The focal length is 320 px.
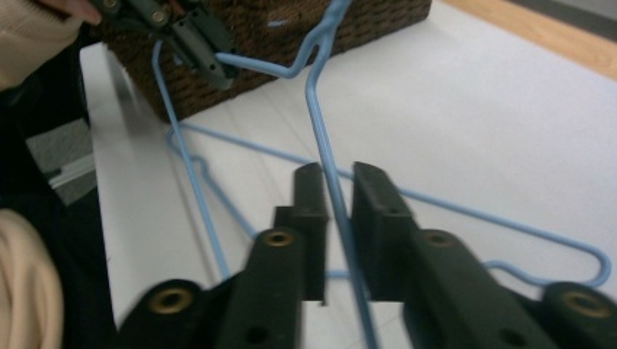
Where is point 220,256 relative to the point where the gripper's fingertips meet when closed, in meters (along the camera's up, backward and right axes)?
(-0.060, -0.140, -0.079)

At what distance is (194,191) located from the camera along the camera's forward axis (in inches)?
11.67

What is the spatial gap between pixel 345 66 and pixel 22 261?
39.6 cm

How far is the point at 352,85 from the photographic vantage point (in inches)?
14.18

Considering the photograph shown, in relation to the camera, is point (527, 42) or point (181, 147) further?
point (527, 42)

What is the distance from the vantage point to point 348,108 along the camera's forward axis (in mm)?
338

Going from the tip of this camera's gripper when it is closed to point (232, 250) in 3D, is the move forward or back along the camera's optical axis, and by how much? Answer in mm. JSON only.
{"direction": "forward", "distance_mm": 142}

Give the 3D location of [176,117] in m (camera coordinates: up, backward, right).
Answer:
(0.064, -0.354, -0.147)

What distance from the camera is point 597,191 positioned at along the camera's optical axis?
0.806 feet

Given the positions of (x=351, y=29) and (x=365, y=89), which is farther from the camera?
(x=351, y=29)

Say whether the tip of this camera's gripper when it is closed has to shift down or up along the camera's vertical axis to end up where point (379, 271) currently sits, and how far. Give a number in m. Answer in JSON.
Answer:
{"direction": "down", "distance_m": 0.018}

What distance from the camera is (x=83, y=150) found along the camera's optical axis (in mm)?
1417

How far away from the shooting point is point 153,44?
0.29 meters

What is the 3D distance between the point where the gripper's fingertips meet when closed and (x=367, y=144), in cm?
20.1

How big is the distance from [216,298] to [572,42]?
510 mm

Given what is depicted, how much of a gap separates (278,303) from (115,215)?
294 mm

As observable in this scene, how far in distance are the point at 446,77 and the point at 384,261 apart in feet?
1.07

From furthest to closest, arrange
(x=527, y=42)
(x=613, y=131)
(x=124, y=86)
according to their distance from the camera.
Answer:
(x=124, y=86) > (x=527, y=42) > (x=613, y=131)

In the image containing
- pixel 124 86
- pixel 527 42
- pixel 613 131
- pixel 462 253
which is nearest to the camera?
pixel 462 253

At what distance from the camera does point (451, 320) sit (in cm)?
5.2

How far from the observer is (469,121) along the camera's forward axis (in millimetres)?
306

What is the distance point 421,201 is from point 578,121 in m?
0.17

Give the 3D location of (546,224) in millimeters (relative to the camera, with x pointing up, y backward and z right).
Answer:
(-38, -234, 178)

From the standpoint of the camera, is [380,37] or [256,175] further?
[380,37]

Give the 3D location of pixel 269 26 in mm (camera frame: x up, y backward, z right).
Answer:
(153, -328, -39)

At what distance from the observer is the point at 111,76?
16.91 inches

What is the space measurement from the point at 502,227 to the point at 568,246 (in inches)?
1.65
